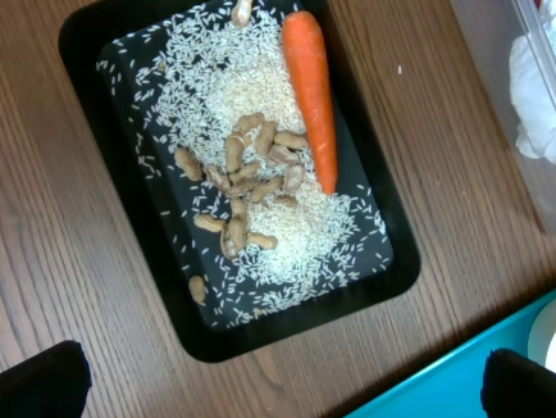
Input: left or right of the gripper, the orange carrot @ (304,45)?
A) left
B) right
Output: B
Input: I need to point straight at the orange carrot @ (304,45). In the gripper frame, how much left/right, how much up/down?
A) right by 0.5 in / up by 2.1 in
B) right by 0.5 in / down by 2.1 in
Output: A
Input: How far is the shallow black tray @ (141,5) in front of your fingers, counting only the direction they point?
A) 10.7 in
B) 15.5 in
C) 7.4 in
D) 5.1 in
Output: A
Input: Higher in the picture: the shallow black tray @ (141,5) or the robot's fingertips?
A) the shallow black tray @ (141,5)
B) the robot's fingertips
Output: A
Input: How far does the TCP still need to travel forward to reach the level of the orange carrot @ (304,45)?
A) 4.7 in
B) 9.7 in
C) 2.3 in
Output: B
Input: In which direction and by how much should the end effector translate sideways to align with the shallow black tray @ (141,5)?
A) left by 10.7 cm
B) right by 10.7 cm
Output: A
